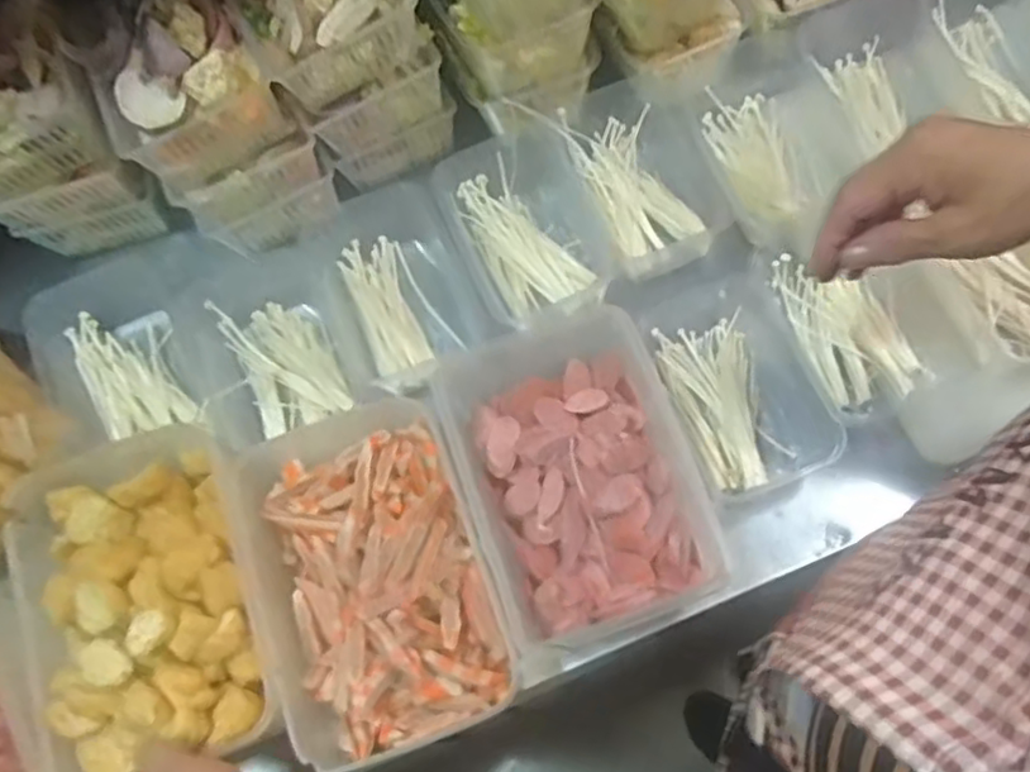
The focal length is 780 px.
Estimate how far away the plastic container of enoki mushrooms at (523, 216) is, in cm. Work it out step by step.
Opposite edges: (483, 143), (568, 314)
Physical size ~ 15.6 cm
Apparent size = sqrt((568 - 483)**2 + (314 - 143)**2) = 191 px
Depth = focal length * physical size / apparent size = 780 * 15.6 / 191 = 63.7 cm
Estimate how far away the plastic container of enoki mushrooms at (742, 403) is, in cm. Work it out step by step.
Opposite edges: (692, 287), (785, 488)
Physical size ~ 17.0 cm
Apparent size = sqrt((785 - 692)**2 + (488 - 287)**2) = 221 px
Depth = focal length * physical size / apparent size = 780 * 17.0 / 221 = 60.0 cm
